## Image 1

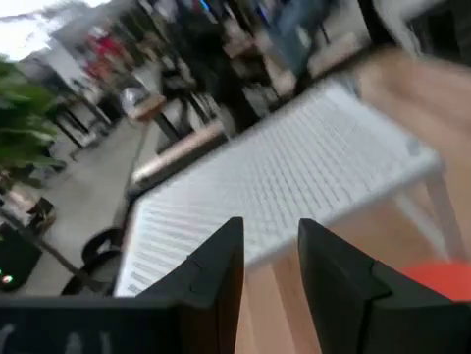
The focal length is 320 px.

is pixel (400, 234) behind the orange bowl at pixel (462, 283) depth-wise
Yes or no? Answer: Yes
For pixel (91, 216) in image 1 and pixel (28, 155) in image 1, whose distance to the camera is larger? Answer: It's pixel (91, 216) in image 1.
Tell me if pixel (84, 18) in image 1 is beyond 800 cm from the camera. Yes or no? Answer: No
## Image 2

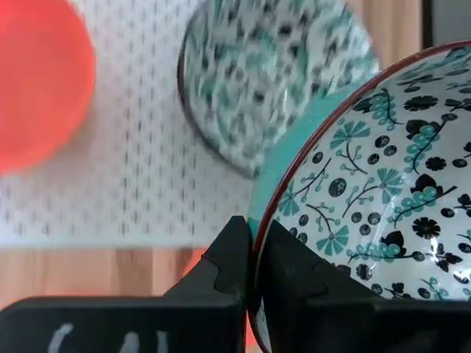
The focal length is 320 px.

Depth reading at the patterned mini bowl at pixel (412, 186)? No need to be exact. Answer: It's roughly 15 cm from the lens.
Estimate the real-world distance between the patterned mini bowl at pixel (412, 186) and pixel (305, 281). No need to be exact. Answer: Roughly 11 cm in a straight line.
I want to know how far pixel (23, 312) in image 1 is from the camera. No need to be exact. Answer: Looks like 4 cm.
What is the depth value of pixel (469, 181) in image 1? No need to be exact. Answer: It's about 35 cm away.
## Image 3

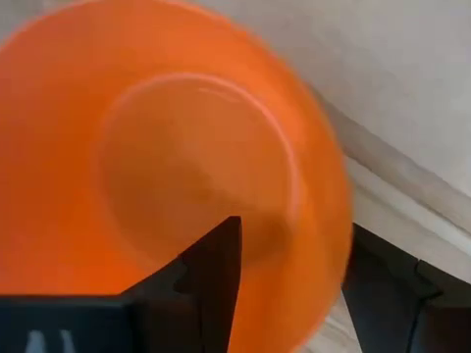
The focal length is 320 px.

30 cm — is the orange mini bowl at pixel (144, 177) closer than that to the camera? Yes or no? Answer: Yes
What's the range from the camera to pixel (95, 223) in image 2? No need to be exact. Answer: 21 cm.
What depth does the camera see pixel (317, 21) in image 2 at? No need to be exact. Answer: 20 cm, roughly.
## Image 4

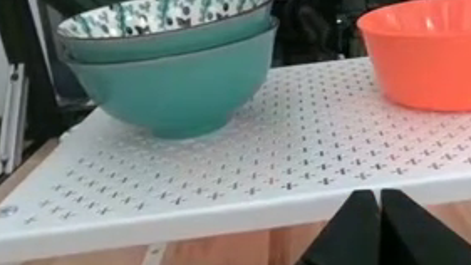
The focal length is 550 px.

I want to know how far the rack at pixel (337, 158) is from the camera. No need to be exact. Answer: Somewhere near 26 cm.
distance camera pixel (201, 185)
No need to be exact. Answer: Approximately 26 cm.
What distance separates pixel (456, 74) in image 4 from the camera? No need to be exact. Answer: Roughly 27 cm.
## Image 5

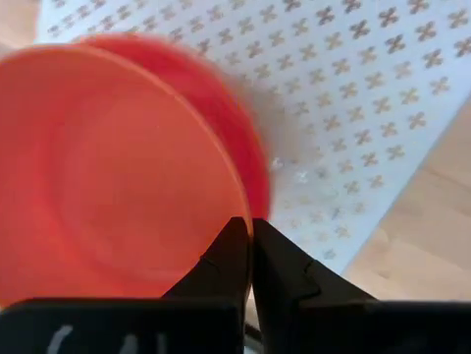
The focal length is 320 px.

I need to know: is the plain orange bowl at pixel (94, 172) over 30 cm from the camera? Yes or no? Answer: No
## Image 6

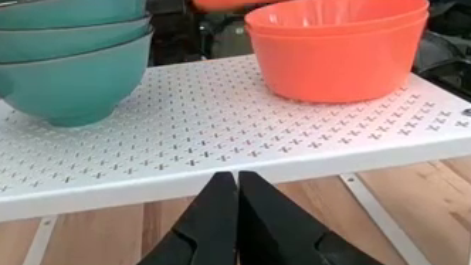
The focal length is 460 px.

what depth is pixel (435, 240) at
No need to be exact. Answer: Maybe 39 cm.
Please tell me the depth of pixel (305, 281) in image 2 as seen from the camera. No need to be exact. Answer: About 6 cm.
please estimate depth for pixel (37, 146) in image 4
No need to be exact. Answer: That's 82 cm.
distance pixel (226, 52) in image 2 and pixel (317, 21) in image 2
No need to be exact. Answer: Just about 6 cm.
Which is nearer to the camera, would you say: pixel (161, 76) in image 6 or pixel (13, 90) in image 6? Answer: That would be pixel (13, 90) in image 6.
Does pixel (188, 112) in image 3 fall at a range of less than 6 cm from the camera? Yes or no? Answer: No
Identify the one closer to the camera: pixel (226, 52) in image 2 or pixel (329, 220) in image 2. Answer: That would be pixel (329, 220) in image 2.
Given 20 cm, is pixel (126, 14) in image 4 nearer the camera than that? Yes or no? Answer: No
